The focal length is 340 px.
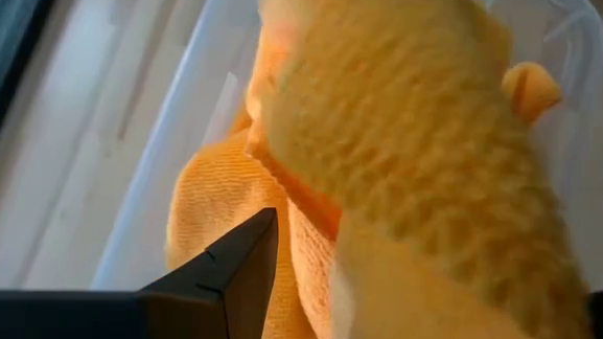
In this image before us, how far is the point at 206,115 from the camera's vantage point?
1.082 feet

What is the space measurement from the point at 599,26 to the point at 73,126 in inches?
19.78

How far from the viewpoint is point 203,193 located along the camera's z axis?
159mm

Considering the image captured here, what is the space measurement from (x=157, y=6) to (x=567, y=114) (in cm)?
40.4

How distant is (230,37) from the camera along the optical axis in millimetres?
337

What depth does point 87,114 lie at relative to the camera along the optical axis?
351 millimetres

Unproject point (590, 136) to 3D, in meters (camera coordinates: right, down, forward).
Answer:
(0.240, -0.027, 0.270)

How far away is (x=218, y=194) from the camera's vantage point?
0.520ft

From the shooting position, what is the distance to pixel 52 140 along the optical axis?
35.4 centimetres

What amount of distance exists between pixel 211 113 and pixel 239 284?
28.4 centimetres

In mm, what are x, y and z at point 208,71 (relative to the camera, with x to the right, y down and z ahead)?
(-92, -97, 336)

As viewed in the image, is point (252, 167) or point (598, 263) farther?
point (598, 263)

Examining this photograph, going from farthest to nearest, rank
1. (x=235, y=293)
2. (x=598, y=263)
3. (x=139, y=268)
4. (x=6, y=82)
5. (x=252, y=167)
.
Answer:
(x=6, y=82) > (x=139, y=268) > (x=598, y=263) > (x=252, y=167) > (x=235, y=293)

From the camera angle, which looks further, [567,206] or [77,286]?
[77,286]

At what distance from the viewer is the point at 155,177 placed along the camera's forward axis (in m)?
0.330

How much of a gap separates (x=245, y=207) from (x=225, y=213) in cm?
1.0

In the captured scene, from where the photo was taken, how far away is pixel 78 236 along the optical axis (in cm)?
33.4
